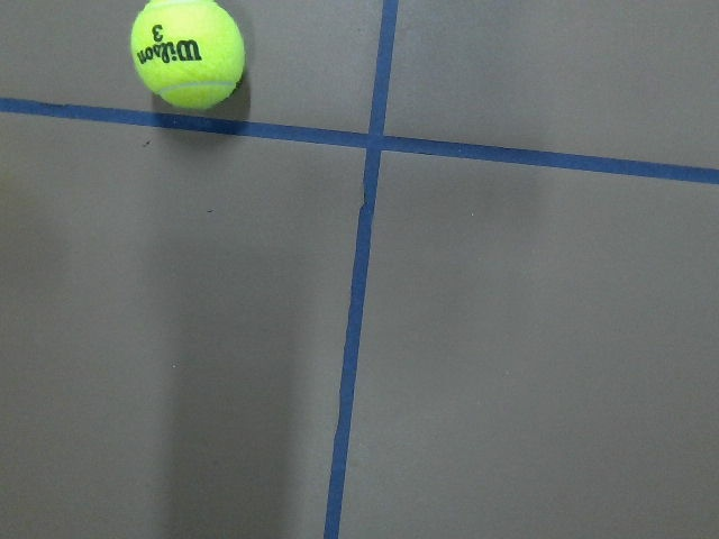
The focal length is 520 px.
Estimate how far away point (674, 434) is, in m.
0.355
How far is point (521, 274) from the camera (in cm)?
35.7
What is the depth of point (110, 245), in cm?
36.6
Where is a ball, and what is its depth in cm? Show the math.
Pixel: (185, 42)
Endpoints: (133, 54), (244, 54)
Size in pixels = 244 − 133 = 111 px
Actual size ≈ 6.5 cm
Depth = focal length × actual size / size in pixels = 520 × 6.5 / 111 = 30.5 cm
